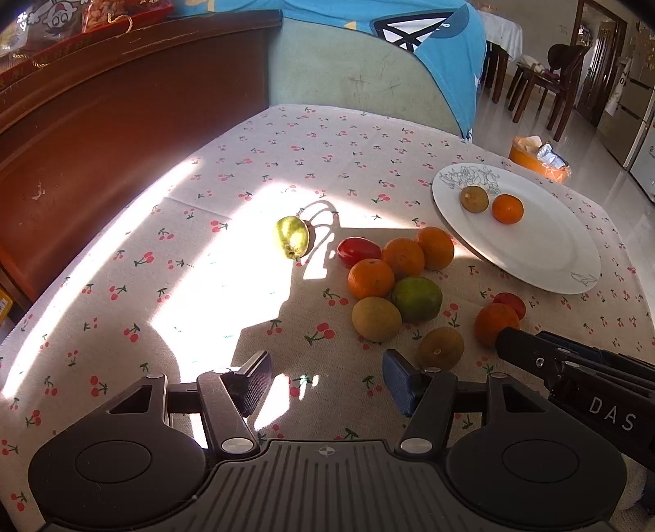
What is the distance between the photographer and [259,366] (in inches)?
4.78

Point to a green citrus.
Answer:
(416, 299)

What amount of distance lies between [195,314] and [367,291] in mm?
114

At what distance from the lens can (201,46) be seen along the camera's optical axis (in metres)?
0.249

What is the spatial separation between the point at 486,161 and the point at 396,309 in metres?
0.322

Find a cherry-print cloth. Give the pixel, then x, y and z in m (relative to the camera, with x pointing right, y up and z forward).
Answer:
(328, 156), at (-0.001, 0.148, 0.332)

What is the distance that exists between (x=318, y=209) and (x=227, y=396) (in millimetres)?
208

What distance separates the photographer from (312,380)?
17.1 centimetres

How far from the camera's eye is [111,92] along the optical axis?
0.603 feet

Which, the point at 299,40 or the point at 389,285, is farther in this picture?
the point at 299,40

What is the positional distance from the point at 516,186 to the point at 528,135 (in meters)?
1.779

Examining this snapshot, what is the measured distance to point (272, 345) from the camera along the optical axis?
0.183 m

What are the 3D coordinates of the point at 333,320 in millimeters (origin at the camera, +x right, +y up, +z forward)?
(3, -23, 197)

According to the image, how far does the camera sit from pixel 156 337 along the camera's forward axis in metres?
0.177

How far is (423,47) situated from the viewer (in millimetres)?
307

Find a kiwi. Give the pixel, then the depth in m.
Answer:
(440, 349), 0.167 m

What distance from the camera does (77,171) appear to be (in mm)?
190

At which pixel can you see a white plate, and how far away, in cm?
[545,250], 25.1 cm

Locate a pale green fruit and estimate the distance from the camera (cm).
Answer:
(292,237), 21.4 cm

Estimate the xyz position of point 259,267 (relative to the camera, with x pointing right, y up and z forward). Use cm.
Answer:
(-5.1, 1.3, 21.9)

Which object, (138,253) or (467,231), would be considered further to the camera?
(467,231)

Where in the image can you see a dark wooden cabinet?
(102, 123)

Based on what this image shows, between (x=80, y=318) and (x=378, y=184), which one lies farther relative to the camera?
(x=378, y=184)
